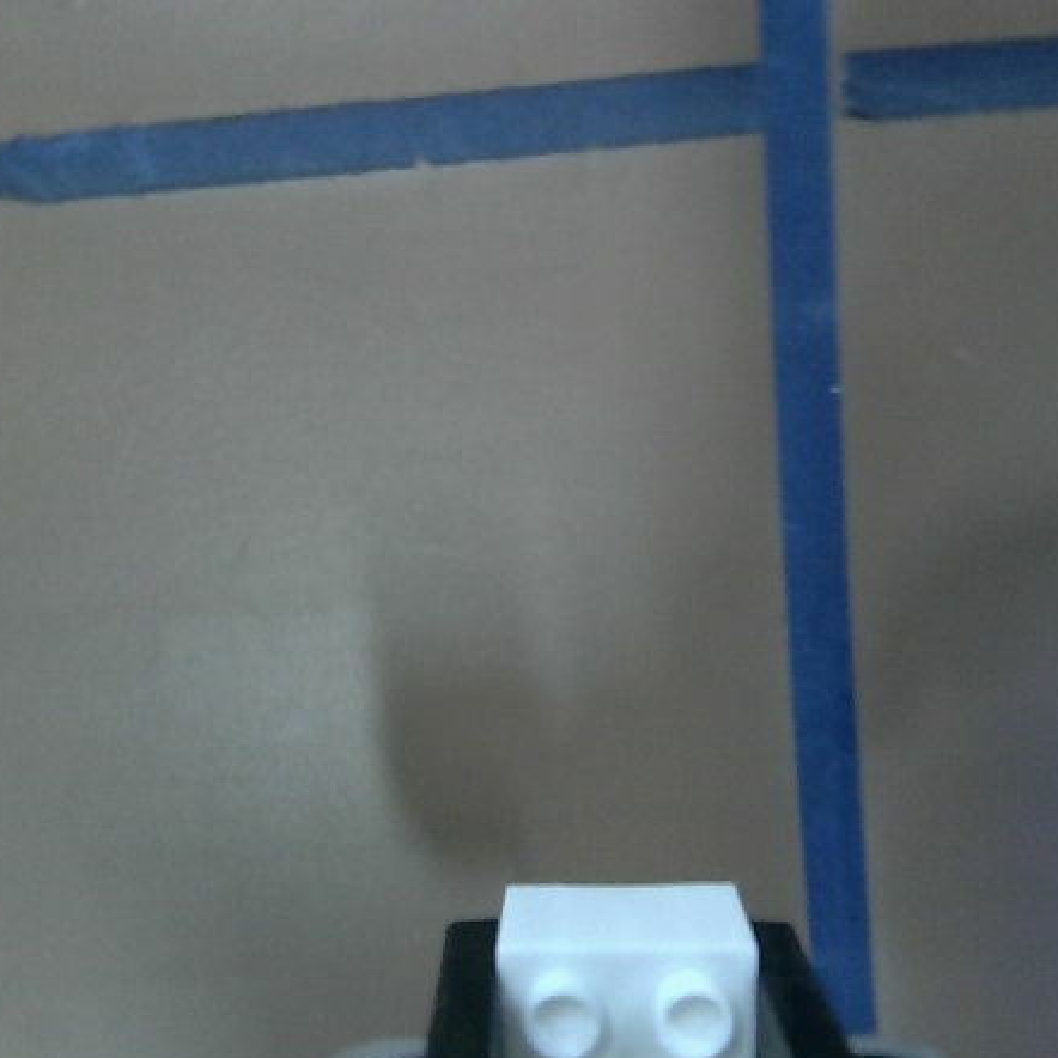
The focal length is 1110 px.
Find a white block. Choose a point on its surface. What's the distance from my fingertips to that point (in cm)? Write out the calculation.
Where the fingertips would meet: pixel (630, 977), depth: about 16.0 cm
White block: pixel (625, 1028), depth: about 13.6 cm
Forward = object depth - fingertip depth = 13.6 - 16.0 = -2.4 cm
Right of the fingertips: about -0.3 cm
Down from the fingertips: about -0.3 cm
Straight-line distance = sqrt(forward^2 + right^2 + down^2) = sqrt((-2.4)^2 + (-0.3)^2 + (-0.3)^2) = 2.4 cm
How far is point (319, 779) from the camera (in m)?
0.186
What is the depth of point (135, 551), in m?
0.182
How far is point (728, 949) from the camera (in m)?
0.136
